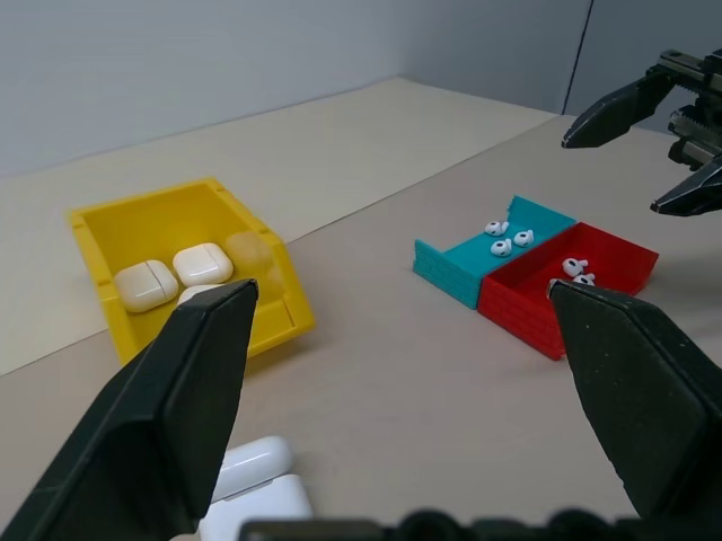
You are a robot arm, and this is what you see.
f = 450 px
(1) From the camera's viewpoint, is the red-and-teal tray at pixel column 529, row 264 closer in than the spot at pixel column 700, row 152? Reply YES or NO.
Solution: NO
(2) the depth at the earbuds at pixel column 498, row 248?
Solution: 0.382m
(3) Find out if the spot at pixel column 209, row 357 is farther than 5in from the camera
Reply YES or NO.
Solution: NO
